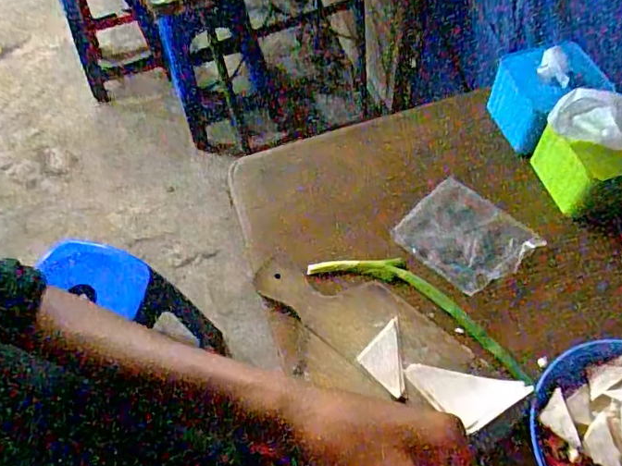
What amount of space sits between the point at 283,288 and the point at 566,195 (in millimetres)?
406

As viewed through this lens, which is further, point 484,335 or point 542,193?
point 542,193

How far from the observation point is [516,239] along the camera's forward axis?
2.320 ft

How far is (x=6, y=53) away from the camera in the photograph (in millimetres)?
2047

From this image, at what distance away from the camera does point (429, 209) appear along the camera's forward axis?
0.729 metres

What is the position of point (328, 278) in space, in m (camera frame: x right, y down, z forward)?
(0.023, 0.061, 0.697)

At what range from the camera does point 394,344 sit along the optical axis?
25.64 inches

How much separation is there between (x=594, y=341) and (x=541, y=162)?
24.6 centimetres

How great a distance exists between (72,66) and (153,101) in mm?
428

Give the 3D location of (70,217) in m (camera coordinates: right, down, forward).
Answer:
(-0.805, -0.051, 1.736)

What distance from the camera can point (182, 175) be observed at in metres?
1.670

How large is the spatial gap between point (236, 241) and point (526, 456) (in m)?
1.068

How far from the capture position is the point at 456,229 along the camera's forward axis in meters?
0.711

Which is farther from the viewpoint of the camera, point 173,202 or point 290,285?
point 173,202

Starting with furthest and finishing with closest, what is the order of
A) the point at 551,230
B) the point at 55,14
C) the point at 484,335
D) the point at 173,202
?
the point at 55,14, the point at 173,202, the point at 551,230, the point at 484,335

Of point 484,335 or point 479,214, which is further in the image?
point 479,214

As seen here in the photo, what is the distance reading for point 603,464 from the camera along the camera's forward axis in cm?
55.1

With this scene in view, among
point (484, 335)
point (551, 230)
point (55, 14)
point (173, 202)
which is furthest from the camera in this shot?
point (55, 14)

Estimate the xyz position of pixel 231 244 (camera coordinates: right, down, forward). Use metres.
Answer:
(-0.229, 0.033, 1.507)

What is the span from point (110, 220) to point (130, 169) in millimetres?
189

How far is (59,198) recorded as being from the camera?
68.70 inches

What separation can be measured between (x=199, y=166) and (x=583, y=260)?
1.217 meters

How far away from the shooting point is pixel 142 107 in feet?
5.994
